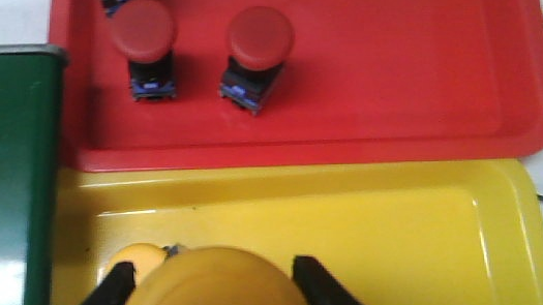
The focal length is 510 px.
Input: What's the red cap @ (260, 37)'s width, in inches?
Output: 1.4 in.
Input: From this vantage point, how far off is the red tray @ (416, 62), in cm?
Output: 36.7 cm.
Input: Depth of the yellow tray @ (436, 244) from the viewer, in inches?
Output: 13.1 in.
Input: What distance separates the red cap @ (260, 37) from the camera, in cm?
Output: 28.6 cm.
